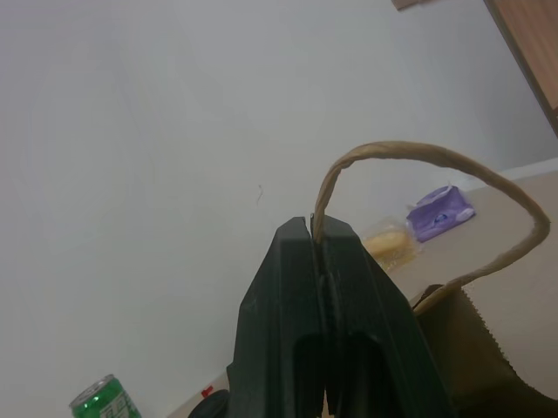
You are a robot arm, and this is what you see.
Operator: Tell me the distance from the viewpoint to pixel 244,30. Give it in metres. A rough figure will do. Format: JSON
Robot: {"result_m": 0.78}
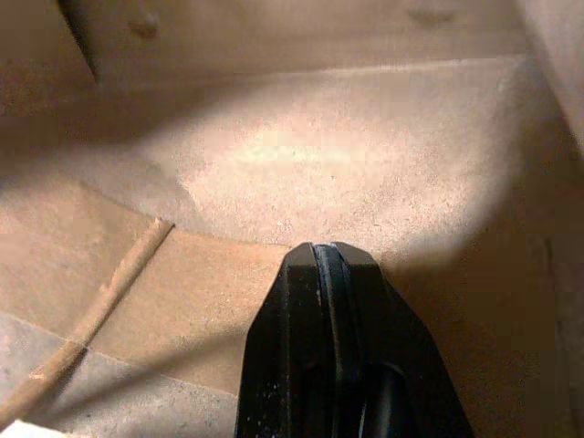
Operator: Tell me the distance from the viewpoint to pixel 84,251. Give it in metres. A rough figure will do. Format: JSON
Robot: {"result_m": 0.12}
